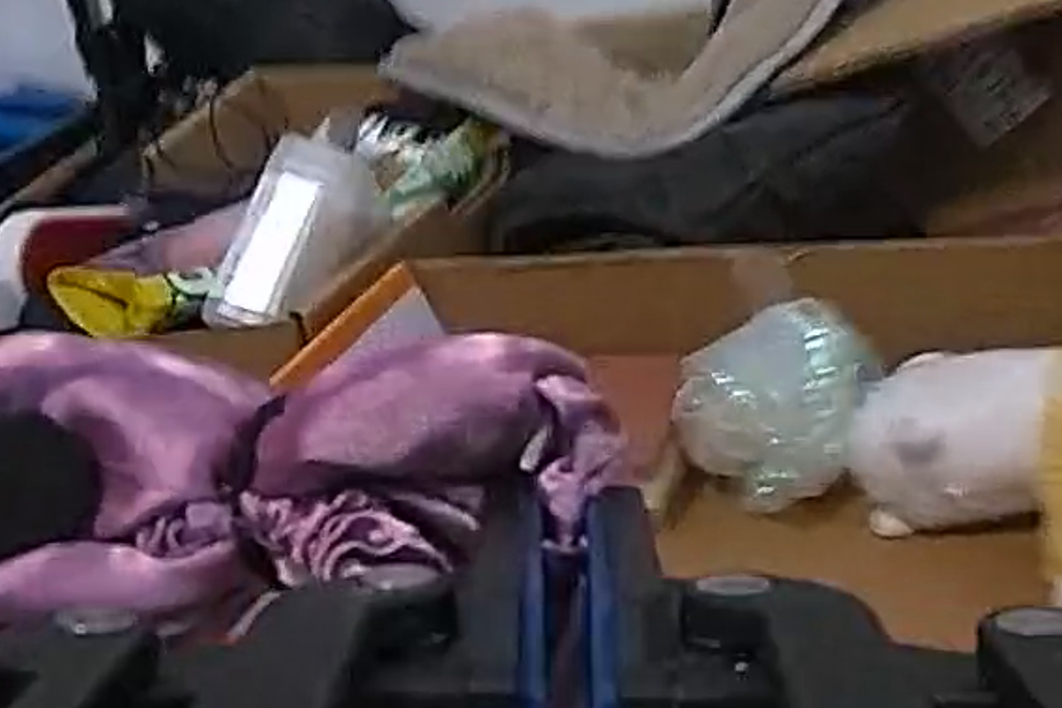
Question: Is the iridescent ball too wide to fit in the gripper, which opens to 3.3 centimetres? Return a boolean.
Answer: True

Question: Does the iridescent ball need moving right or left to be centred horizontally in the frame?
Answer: Left.

